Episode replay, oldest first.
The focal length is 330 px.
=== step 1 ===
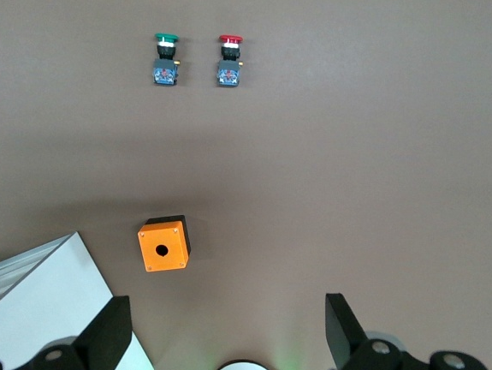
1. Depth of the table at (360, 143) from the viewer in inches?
approx. 23.3 inches
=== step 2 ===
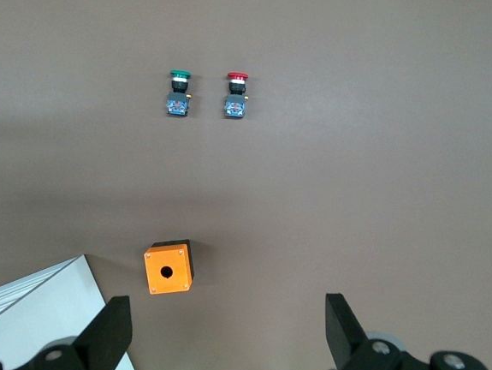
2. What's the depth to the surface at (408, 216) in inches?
approx. 25.5 inches
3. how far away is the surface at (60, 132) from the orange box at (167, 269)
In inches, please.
approx. 12.9 inches
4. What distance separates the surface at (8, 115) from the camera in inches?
approx. 24.4 inches
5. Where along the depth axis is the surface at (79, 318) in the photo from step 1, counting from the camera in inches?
approx. 21.9 inches
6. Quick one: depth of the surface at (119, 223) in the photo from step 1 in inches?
approx. 25.0 inches
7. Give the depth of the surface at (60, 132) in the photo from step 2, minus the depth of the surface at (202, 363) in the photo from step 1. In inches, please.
-4.1 inches
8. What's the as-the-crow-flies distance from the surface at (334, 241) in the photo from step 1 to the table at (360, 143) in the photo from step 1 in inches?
approx. 7.7 inches
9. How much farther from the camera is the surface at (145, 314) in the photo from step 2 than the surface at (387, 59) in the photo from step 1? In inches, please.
4.8 inches
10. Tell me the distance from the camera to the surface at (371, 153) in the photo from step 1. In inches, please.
approx. 23.5 inches
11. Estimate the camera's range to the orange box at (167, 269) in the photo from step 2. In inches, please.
approx. 23.9 inches
